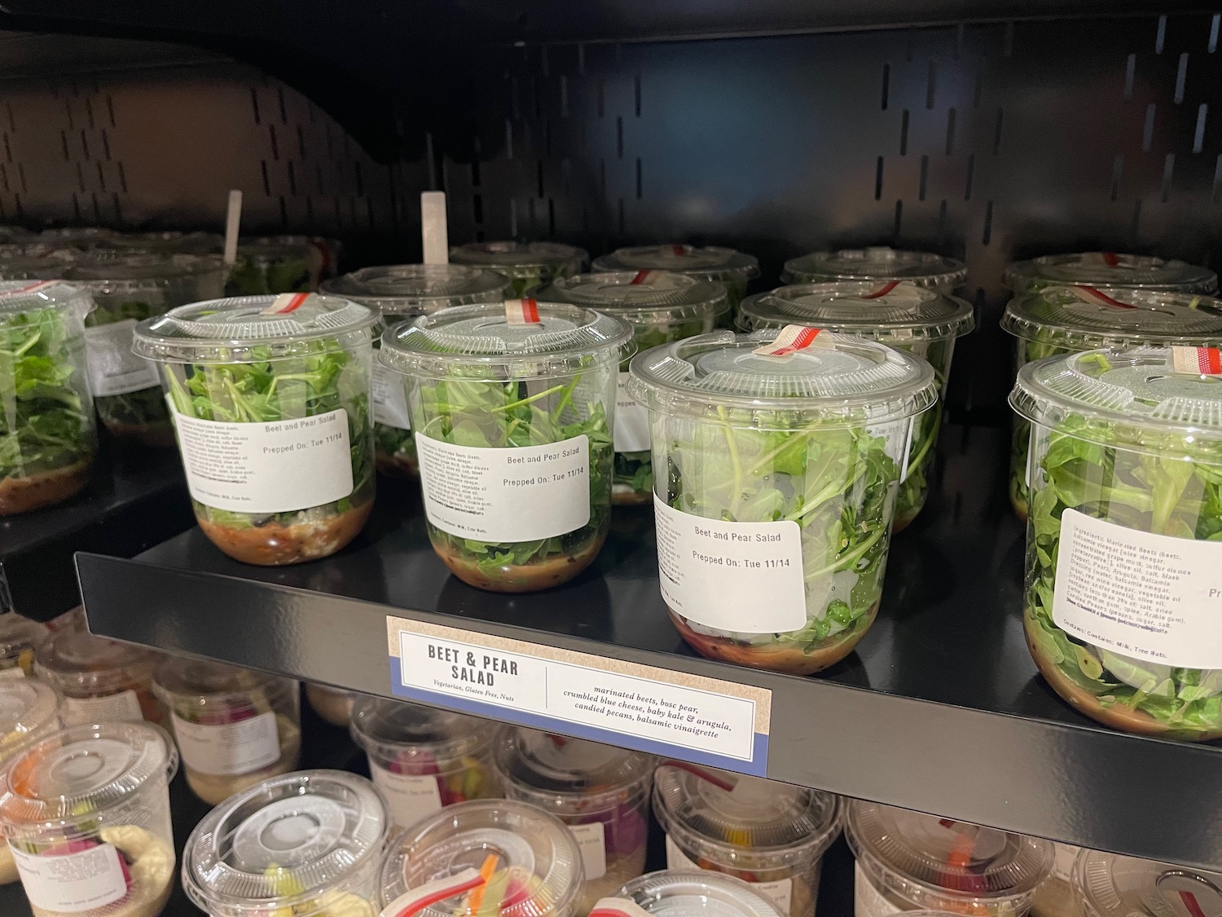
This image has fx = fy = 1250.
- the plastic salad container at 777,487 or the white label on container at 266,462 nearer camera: the plastic salad container
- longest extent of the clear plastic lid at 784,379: 12.1 cm
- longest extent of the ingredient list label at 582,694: 16.1 cm
